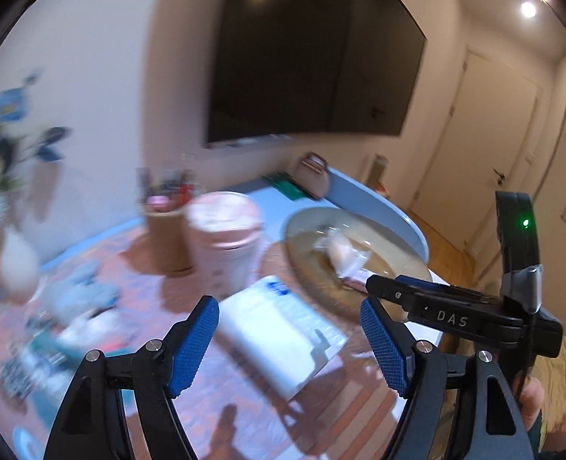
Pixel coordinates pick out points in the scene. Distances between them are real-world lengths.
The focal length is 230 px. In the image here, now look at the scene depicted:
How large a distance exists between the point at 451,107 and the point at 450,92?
32.7 cm

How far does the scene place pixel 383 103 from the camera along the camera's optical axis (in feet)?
2.241

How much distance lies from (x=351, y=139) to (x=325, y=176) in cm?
43.4

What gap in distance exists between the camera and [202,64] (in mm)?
330

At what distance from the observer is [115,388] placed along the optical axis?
54mm

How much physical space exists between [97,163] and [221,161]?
28.4cm

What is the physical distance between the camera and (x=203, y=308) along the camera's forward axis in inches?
3.85

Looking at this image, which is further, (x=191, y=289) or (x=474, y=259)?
(x=474, y=259)

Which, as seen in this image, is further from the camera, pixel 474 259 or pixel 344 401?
pixel 474 259

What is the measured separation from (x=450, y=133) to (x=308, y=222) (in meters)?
2.768

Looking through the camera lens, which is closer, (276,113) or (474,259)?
(276,113)

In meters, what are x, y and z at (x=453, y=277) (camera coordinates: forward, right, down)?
(1.894, 1.769, 0.479)

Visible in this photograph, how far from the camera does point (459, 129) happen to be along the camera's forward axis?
1.933 m

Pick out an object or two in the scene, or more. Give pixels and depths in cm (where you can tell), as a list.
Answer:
- white pouch (342, 249): 40.6 cm
- patterned cloth (233, 393): 21.4 cm
- amber glass plate (309, 272)
- white flat packet (279, 328): 24.0 cm
- brown pen pot (165, 226): 25.3 cm
- pink lidded container (226, 242): 21.1 cm

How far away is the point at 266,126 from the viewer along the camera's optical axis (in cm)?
41.2

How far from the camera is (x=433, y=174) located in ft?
7.964

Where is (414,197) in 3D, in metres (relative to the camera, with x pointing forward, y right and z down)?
(2.734, 1.750, -0.441)

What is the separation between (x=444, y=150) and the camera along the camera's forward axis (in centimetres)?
219.5
